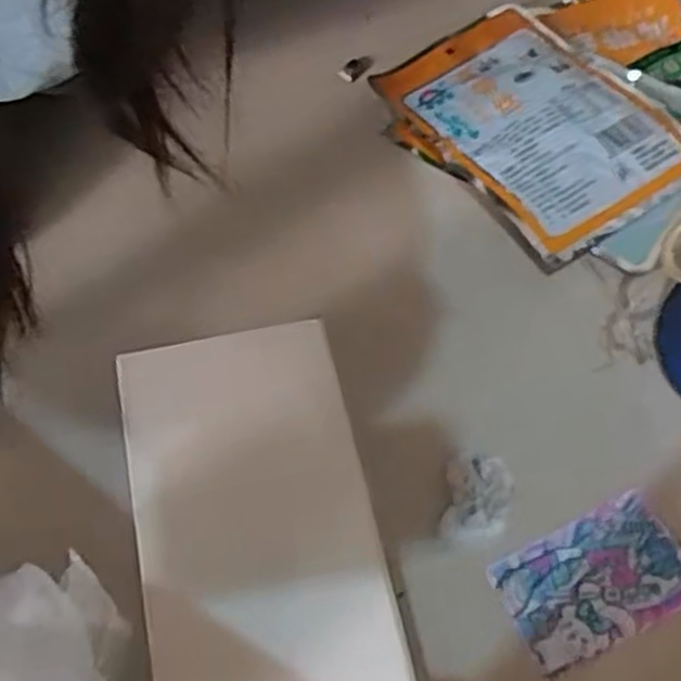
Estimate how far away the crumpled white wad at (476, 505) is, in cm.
39.0
